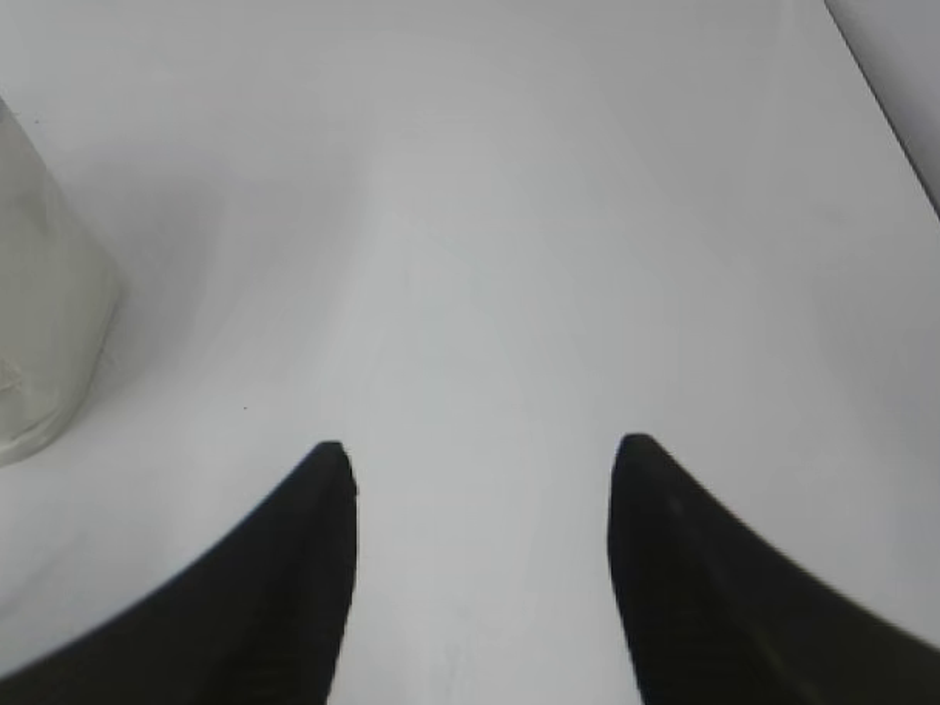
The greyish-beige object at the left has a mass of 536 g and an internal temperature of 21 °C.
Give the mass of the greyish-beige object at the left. 536 g
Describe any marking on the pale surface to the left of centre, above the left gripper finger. There is a tiny dark speck on the otherwise plain surface.
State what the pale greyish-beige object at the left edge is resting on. A white surface
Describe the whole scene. A mostly bare, pale surface fills the view, with a dark line running diagonally at the upper right. A greyish-beige object is partly visible at the left edge. Two black gripper fingers reach in from the bottom.
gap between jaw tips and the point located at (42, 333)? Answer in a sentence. I estimate 31.9cm.
